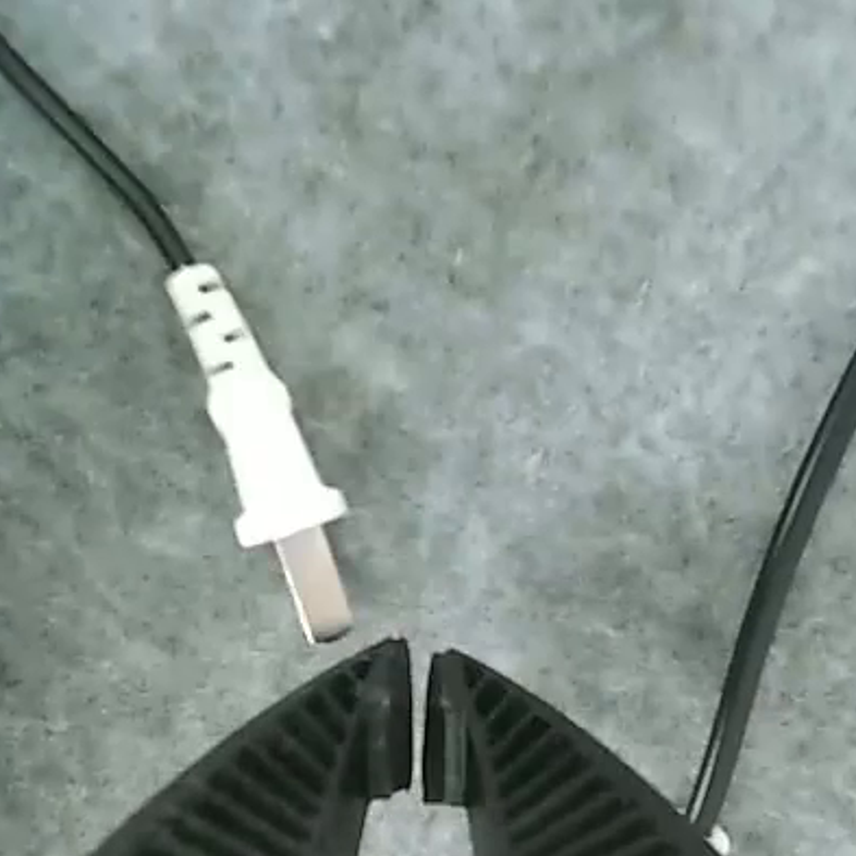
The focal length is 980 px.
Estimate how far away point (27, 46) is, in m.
0.131
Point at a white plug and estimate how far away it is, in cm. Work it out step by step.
Pixel: (286, 502)
Edges: (226, 287), (325, 639)
Span in the image = √((325 - 226)² + (639 - 287)²) = 366 px
Physical span ≈ 5.4 cm
Distance = focal length · physical span / span in the image = 980 · 5.4 / 366 = 14.5 cm
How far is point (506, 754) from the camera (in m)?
0.111
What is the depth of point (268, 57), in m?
0.132
